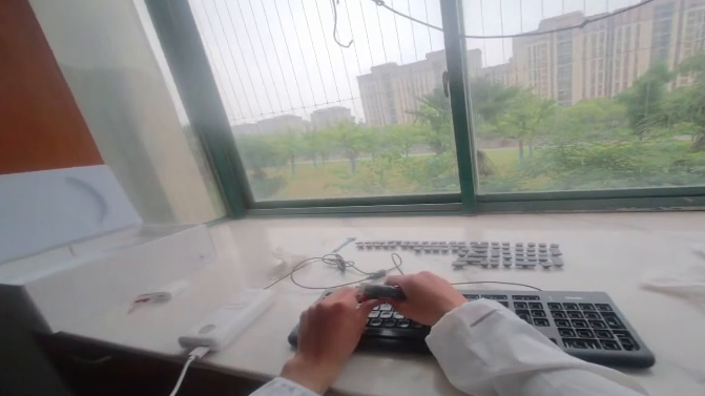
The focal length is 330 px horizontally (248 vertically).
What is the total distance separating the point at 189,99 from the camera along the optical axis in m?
1.26

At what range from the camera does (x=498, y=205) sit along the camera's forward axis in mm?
926

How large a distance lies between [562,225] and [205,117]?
1.28 m

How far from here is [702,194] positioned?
0.75 meters

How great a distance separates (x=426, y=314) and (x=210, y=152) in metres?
1.22

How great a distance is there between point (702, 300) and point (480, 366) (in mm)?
348

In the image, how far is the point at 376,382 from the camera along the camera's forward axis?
34.3cm

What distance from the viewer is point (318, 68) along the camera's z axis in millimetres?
3658

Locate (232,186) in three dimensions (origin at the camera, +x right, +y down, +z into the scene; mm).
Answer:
(-469, -58, 1370)

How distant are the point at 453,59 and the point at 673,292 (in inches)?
31.55

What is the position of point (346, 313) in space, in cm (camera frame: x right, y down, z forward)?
(-0.6, 18.3, 38.6)

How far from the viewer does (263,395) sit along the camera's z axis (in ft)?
1.06

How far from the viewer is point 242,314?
0.53 m

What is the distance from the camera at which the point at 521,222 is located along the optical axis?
0.81m

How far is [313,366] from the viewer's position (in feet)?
1.17

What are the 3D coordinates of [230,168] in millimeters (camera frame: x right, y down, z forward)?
(-472, -150, 1358)
